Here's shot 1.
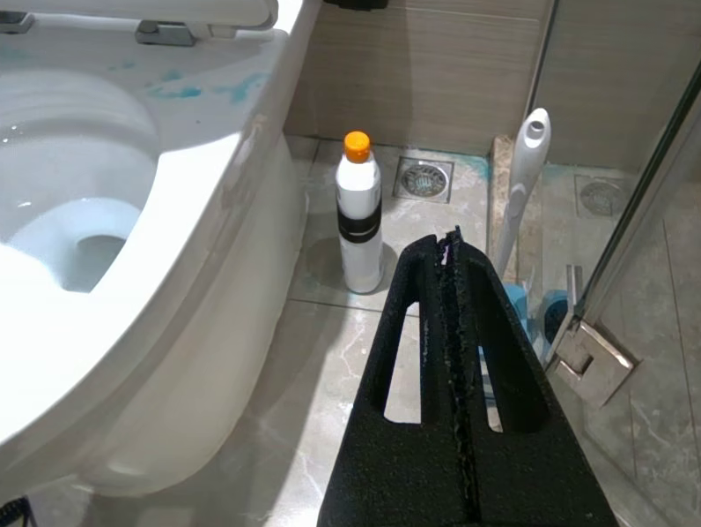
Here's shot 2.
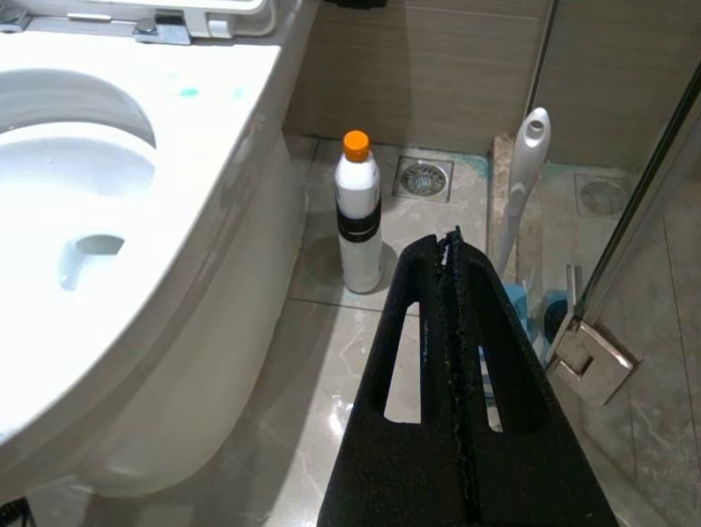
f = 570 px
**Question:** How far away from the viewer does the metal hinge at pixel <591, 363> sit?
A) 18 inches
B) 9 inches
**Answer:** A) 18 inches

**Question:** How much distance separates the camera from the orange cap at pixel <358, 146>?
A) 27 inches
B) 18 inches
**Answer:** A) 27 inches

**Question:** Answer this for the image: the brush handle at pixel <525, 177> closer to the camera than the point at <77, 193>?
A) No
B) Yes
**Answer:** B) Yes

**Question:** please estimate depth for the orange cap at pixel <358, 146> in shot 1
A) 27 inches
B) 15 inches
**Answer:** A) 27 inches

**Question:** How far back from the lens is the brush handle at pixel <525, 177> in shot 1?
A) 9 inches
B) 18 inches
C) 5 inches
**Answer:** B) 18 inches

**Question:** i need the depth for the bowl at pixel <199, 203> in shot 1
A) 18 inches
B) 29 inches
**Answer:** A) 18 inches

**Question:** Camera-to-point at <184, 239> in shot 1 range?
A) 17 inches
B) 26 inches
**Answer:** A) 17 inches

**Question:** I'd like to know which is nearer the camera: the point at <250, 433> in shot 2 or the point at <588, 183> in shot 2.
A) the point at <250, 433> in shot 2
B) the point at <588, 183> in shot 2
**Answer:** B) the point at <588, 183> in shot 2

